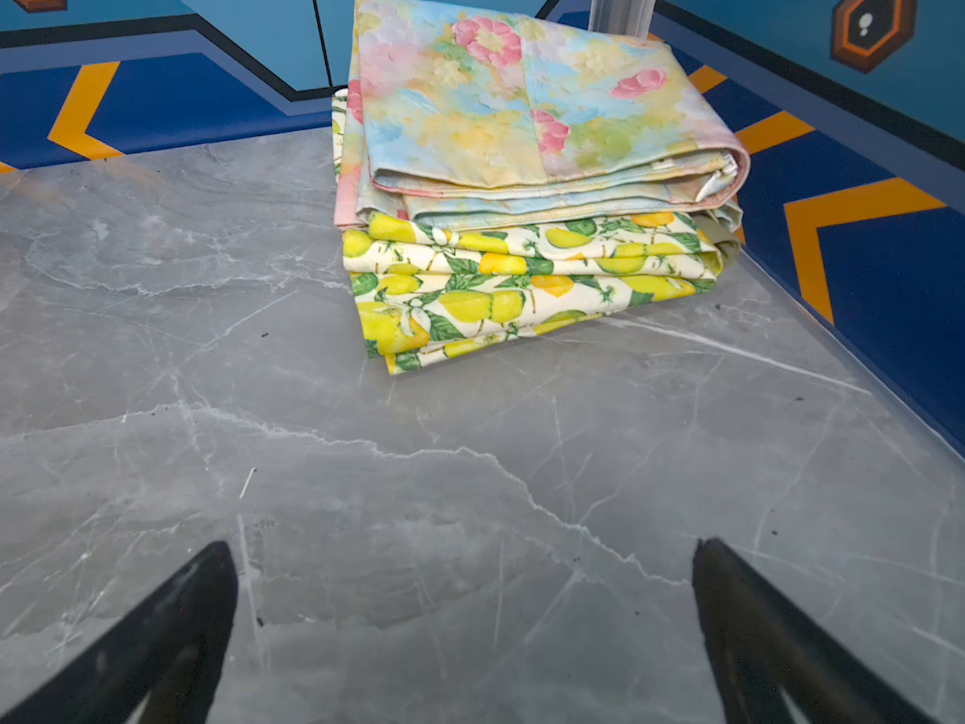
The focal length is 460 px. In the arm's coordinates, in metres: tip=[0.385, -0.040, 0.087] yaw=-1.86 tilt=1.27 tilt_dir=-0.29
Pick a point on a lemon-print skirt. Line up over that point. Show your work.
Lemon-print skirt: pixel (518, 281)
Going straight down, the gripper lands at: (470, 657)
Error right in the image ≈ 0.024 m
Error up in the image ≈ 0.133 m
Image right, in the arm's axes = (cos(yaw), sin(yaw)) = (cos(-1.86), sin(-1.86)) = (-0.285, -0.958)
Image up, in the arm's axes = (-sin(yaw), cos(yaw)) = (0.958, -0.285)
Move = error right × image right + error up × image up = 0.024 × (-0.285, -0.958) + 0.133 × (0.958, -0.285) = (0.121, -0.061) m
New position = tip + move = (0.385, -0.040) + (0.121, -0.061) = (0.506, -0.101) m
Length of the move = √(0.121² + (-0.061)²) = 0.136 m
Already lined up (within 0.02 m)? 0.136 ≥ 0.02, so no
